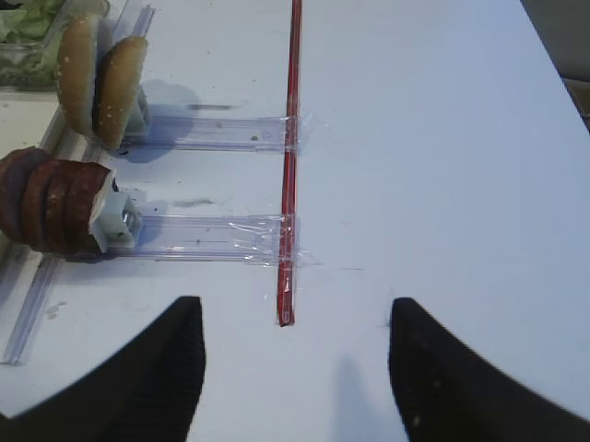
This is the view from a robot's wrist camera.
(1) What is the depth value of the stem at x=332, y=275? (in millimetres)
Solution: The camera can't see the stem from here.
(2) In this image, which is closer: the surface at x=108, y=64 or the patties at x=52, y=206?
Solution: the patties at x=52, y=206
